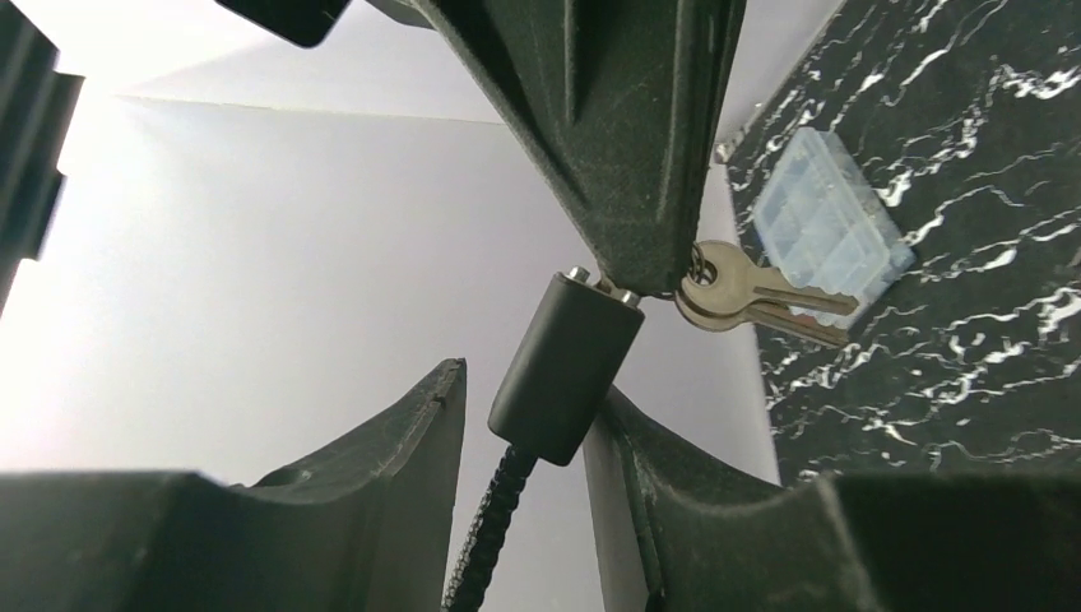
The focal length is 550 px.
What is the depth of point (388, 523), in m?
0.069
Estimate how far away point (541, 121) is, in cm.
10.6
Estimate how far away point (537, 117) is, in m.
0.106
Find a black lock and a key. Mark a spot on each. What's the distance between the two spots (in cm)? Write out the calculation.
Black lock: at (587, 319), depth ~ 9.5 cm
Key: at (745, 283), depth ~ 10.0 cm
Difference in the image plane ~ 3.0 cm
Depth difference = 10.0 - 9.5 = 0.5 cm
Straight-line distance = sqrt(difference in the image plane**2 + depth difference**2) = sqrt(3.0**2 + 0.5**2) = 3.0 cm
